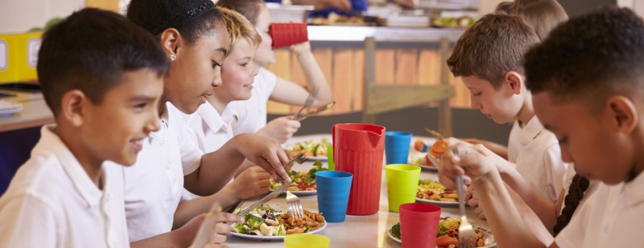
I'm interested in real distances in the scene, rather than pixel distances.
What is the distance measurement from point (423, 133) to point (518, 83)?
4.00 m

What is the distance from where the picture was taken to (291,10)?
5.12 metres

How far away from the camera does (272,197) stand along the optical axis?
5.47 feet

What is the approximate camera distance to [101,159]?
1.21 m

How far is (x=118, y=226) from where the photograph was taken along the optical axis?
51.7 inches

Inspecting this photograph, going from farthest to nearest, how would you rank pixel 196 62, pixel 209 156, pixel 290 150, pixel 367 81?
1. pixel 367 81
2. pixel 290 150
3. pixel 209 156
4. pixel 196 62

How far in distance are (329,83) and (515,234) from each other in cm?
390

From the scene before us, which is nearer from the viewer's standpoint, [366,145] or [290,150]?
[366,145]

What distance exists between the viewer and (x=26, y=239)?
1.04 metres

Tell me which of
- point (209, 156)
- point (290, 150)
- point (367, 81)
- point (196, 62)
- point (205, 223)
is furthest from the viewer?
point (367, 81)

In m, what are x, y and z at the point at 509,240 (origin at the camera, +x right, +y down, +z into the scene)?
(0.37, 0.23, 1.41)

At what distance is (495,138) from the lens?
19.1 feet

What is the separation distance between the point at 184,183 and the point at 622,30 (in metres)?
1.45

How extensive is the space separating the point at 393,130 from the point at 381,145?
403 cm

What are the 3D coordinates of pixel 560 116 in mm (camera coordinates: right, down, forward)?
(368, -12, 1093)

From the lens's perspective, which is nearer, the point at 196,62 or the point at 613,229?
the point at 613,229

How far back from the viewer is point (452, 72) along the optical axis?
2021 mm

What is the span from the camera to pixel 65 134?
1.18m

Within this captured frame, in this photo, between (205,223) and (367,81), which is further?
(367,81)

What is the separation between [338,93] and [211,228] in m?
4.33

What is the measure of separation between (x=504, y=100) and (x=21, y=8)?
3367 mm

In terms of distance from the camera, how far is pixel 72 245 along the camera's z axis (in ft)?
3.75

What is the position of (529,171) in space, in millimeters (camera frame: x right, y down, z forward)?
(551, 126, 1878)
